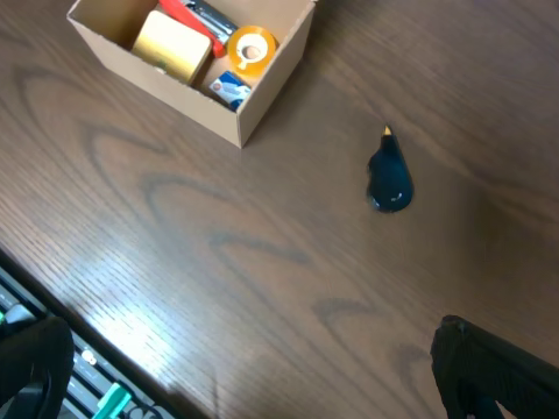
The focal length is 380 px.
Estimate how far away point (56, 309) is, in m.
0.410
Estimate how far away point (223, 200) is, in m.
0.424
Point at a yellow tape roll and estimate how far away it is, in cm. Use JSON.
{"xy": [252, 44], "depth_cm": 43.2}
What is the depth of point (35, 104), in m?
0.443
